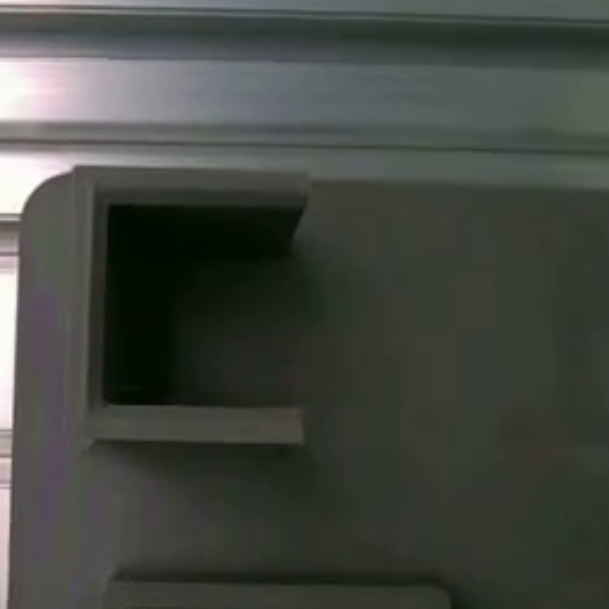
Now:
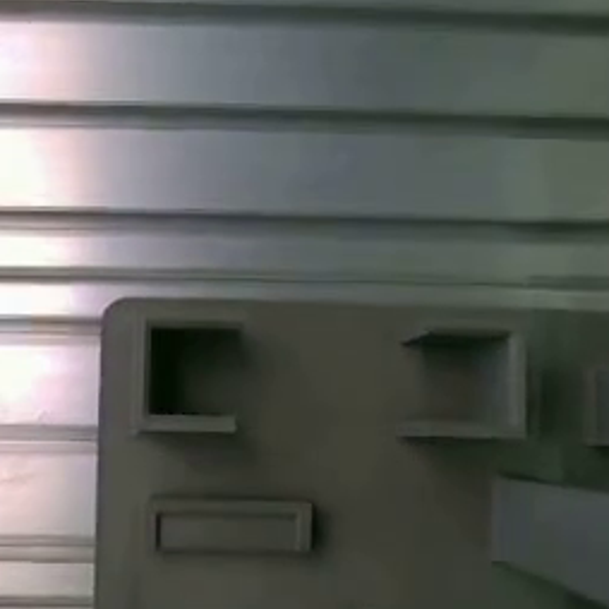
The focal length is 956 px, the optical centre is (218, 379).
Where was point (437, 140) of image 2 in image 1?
out of view
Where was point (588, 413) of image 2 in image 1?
out of view
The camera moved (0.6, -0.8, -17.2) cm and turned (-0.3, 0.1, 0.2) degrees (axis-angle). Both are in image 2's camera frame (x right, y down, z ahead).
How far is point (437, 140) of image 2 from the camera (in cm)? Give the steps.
In image 1: out of view, so can't triangulate
Depth ~ 35.7 cm
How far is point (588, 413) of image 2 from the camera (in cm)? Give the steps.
In image 1: out of view, so can't triangulate
Depth ~ 34.4 cm
